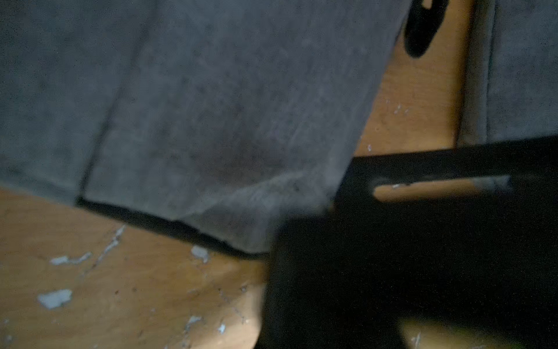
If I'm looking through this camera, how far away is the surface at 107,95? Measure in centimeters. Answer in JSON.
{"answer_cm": 7}

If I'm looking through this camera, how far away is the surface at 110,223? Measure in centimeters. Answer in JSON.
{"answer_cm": 8}

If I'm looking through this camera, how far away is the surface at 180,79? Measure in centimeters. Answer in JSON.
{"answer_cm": 7}

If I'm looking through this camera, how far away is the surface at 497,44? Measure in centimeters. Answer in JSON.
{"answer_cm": 14}

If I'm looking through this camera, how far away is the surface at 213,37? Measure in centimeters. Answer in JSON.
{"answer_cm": 8}

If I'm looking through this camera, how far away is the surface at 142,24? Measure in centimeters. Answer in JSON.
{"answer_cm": 7}

